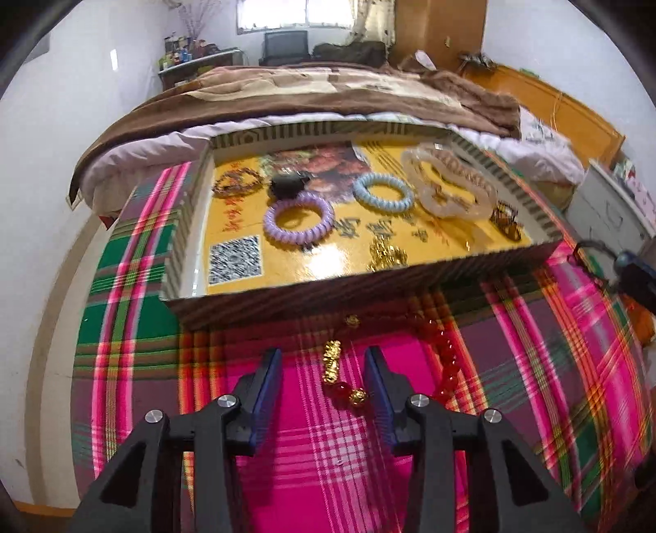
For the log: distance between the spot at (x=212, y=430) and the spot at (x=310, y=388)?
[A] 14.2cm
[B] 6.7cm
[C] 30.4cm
[B] 6.7cm

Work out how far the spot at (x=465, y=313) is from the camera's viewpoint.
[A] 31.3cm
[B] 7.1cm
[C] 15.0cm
[C] 15.0cm

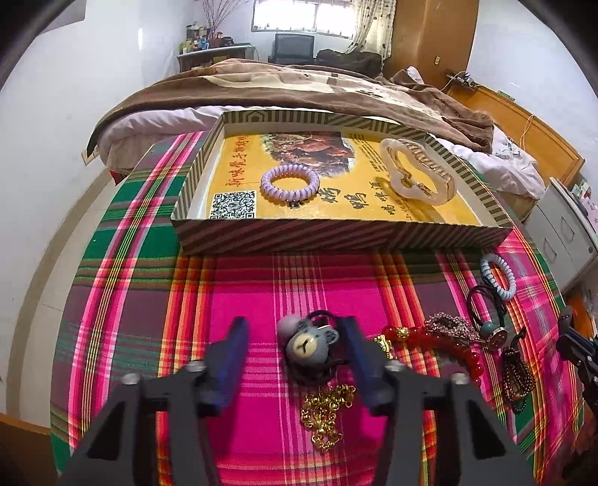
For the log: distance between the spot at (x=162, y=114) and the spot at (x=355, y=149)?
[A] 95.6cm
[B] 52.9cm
[B] 52.9cm

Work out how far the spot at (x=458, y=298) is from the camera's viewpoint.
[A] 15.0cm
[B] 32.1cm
[A] 15.0cm

